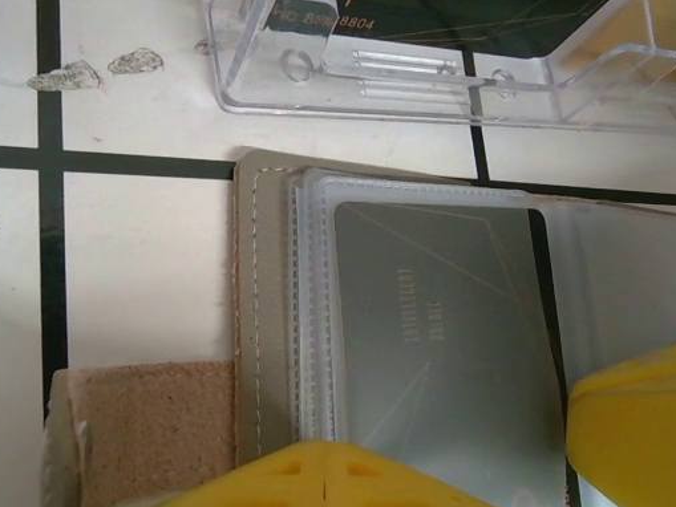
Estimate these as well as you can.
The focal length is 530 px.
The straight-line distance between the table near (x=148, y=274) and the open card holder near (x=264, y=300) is 0.9 inches.
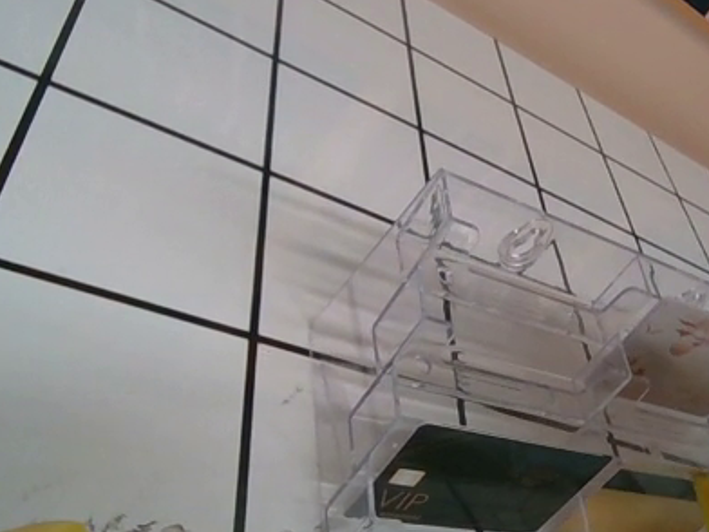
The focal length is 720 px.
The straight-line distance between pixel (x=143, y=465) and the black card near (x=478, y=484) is 4.5 inches.
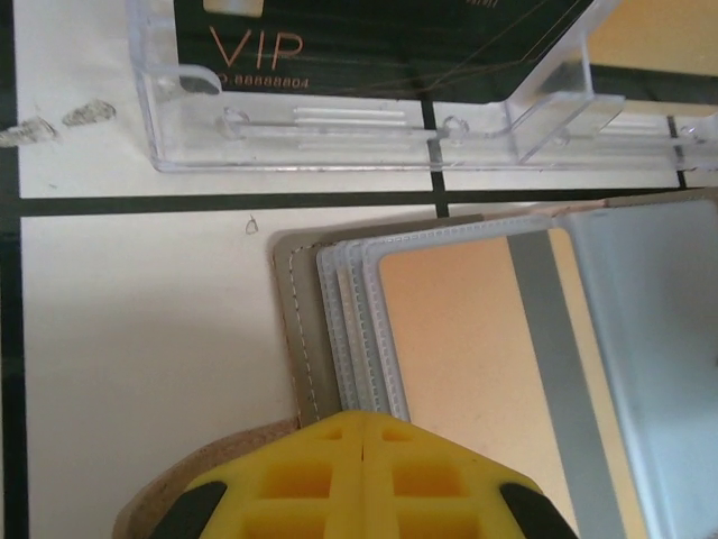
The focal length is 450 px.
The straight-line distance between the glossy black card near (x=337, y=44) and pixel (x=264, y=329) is 2.6 inches.
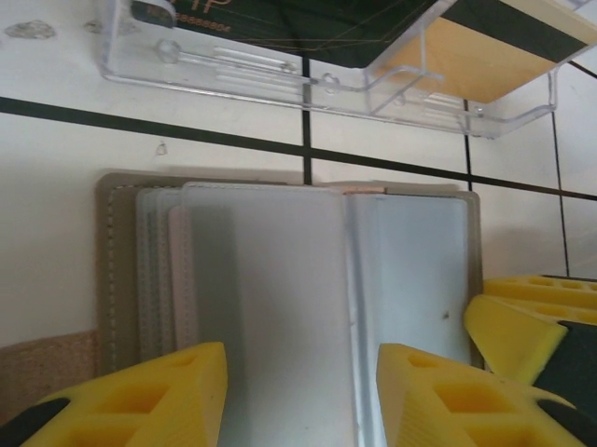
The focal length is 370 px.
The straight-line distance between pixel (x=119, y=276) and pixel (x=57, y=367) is 1.0 inches.
